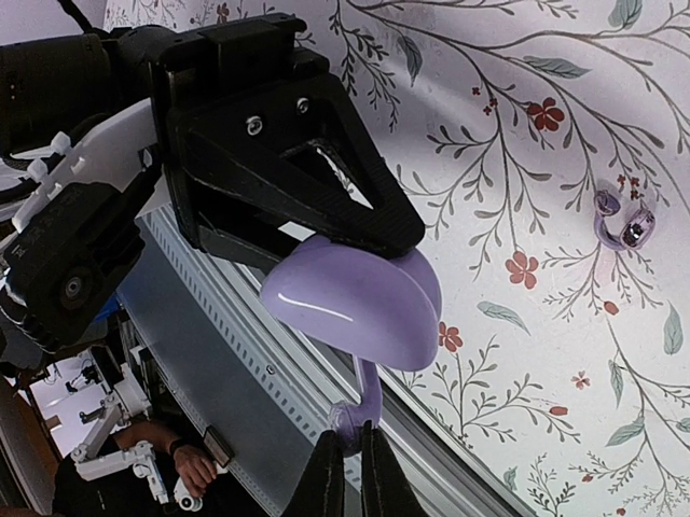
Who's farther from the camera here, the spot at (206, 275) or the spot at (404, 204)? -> The spot at (206, 275).
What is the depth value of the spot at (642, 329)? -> About 131 mm.
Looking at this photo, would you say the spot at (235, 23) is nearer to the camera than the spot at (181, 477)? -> Yep.
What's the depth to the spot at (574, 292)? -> About 150 mm.
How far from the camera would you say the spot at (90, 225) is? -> About 93 mm.
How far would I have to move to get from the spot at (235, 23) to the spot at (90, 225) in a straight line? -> About 87 mm.
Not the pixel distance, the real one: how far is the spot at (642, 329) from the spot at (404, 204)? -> About 131 mm.
